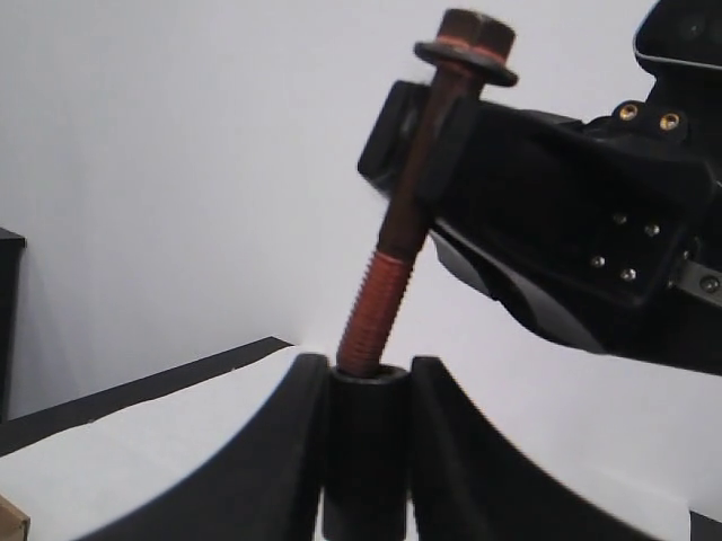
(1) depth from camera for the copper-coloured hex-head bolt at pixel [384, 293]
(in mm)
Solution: 114
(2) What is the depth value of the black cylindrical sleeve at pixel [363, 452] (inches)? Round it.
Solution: 4
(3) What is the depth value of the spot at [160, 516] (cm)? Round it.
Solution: 6
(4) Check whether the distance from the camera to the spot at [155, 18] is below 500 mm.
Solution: no
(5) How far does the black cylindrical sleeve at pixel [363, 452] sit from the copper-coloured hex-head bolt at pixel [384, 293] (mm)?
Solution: 31
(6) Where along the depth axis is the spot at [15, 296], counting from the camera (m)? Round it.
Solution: 1.36
